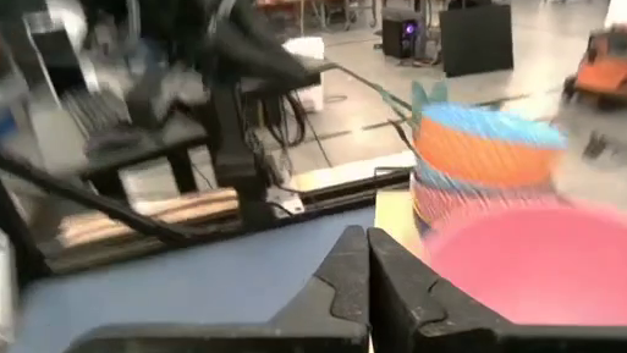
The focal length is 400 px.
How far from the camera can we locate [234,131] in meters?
0.63

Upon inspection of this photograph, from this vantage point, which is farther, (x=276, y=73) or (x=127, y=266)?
(x=127, y=266)

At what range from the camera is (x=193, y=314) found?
592 mm

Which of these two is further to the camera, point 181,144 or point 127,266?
point 181,144

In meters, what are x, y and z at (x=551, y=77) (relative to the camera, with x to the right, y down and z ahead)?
(2.801, -1.163, 4.458)

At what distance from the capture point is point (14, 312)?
62.4 cm

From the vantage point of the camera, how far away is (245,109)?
62.6 cm

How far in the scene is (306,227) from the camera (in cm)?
76.7

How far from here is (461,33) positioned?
15.319ft

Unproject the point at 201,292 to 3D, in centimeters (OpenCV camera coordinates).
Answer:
(-17.9, 18.6, 63.4)

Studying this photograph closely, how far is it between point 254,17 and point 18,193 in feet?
1.82

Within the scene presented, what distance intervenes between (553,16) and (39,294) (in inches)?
265.41

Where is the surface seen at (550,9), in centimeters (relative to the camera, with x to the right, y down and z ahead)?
(353.9, -249.9, 564.8)

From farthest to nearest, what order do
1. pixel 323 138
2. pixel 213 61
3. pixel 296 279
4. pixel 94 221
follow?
pixel 323 138, pixel 94 221, pixel 296 279, pixel 213 61

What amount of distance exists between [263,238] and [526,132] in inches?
20.64

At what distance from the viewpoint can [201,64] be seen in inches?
11.37

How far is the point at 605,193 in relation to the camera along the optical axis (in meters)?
2.45

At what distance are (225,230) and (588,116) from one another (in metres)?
3.99

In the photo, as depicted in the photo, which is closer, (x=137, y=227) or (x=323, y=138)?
(x=137, y=227)

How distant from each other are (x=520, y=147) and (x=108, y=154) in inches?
39.63

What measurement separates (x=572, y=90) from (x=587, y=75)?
0.676 ft

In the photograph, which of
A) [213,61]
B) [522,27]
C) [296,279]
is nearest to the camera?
[213,61]

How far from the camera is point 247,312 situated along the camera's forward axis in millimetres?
583
